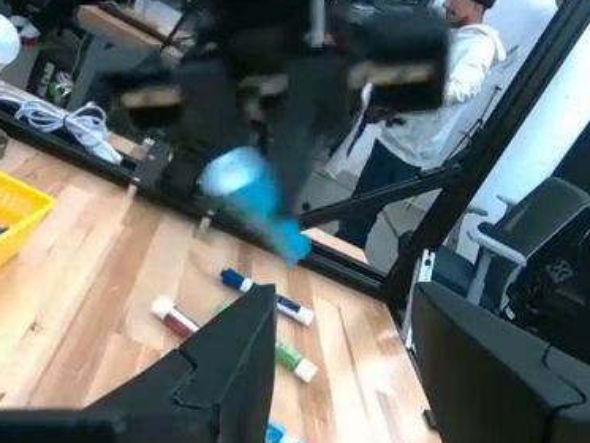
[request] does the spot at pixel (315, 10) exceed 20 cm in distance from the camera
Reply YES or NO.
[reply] YES.
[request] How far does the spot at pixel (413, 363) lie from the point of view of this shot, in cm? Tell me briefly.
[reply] 67.0 cm, roughly.
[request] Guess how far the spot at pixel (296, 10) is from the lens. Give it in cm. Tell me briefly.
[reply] The depth is 24.7 cm.
